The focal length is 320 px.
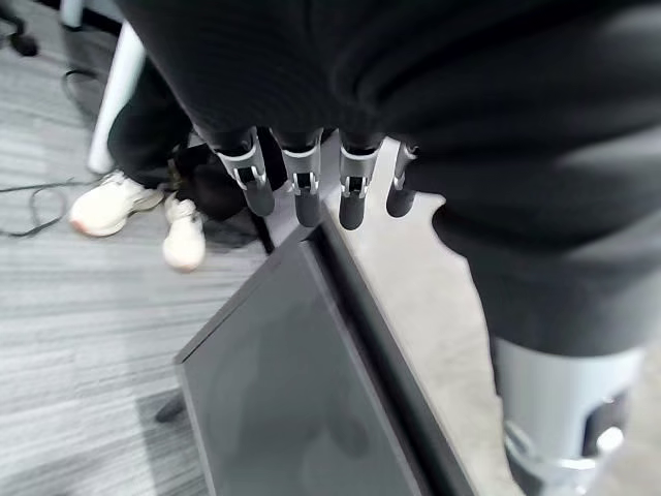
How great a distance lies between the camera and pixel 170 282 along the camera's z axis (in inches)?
30.21

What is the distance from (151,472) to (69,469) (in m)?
0.124

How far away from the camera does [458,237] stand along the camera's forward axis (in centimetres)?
7.0

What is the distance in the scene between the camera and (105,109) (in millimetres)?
719

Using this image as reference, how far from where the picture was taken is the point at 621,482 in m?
0.176

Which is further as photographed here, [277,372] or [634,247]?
[277,372]

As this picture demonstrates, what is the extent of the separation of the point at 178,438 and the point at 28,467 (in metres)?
0.220

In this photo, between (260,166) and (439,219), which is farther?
(260,166)

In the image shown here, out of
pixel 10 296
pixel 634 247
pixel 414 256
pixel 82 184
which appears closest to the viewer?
pixel 634 247

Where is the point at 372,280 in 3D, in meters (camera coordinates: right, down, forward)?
(0.030, 0.010, 0.273)

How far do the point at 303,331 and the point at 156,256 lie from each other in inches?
23.93

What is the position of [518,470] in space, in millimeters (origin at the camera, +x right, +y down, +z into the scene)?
(54, 60, 96)

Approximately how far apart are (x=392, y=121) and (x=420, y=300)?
200 mm

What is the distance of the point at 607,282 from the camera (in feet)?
0.171

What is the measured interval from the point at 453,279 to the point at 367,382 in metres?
0.118

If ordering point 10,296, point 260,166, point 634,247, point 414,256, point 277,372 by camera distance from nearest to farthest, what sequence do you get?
point 634,247
point 260,166
point 414,256
point 277,372
point 10,296

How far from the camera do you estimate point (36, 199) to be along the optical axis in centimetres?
66.4

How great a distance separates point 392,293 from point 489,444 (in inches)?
4.78

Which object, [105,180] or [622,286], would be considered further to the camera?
[105,180]

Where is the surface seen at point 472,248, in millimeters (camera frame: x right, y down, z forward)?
(28, -4, 67)

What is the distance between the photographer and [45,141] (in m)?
0.729

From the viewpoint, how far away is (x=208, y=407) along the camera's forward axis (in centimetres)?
45.3

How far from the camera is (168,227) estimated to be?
0.833 m
